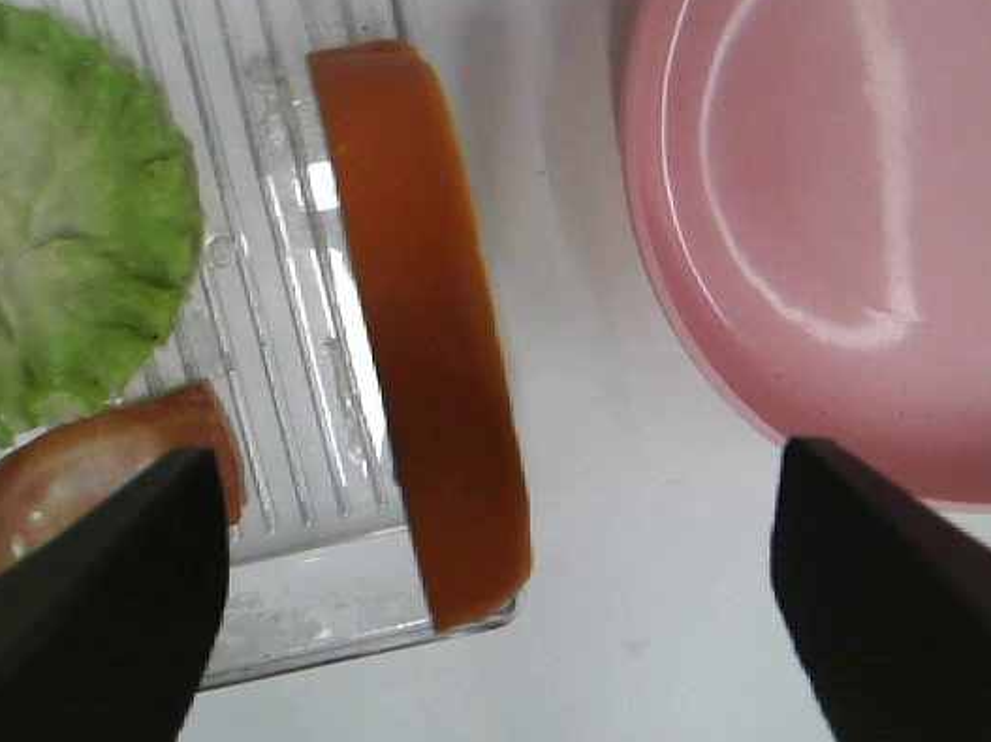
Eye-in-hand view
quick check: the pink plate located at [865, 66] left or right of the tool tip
right
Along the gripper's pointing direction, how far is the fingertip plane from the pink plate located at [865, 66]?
15.7 centimetres
